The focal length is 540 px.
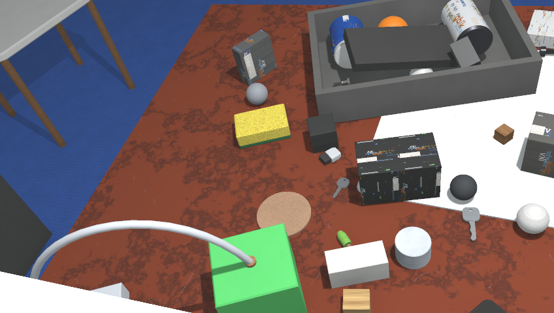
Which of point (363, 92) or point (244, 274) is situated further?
point (363, 92)

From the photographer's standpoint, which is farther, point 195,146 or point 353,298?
point 195,146

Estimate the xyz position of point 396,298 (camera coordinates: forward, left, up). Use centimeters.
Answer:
(75.1, -16.5, -19.7)

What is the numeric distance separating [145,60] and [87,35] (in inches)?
17.73

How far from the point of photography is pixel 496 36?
106.9cm

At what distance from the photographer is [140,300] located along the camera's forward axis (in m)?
0.825

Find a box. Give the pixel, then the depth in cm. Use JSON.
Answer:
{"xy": [399, 47], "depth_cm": 97.7}

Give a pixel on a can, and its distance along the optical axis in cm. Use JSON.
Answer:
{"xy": [467, 24], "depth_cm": 97.5}

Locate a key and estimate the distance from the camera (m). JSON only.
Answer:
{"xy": [341, 185], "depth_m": 0.897}

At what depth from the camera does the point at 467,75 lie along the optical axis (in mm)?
920

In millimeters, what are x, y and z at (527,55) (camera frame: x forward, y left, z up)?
(929, -429, 174)

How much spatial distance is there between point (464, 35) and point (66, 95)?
74.08 inches

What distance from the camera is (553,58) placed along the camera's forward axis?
1002 millimetres

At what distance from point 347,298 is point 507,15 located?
2.034 ft

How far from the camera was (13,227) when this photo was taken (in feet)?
5.519

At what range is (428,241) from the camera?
760mm

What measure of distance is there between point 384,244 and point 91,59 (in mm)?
2084

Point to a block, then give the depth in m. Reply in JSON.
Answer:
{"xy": [356, 300], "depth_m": 0.737}

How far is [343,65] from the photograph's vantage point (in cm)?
107.3

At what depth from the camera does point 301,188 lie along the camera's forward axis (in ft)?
2.996

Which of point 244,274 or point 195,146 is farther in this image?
point 195,146
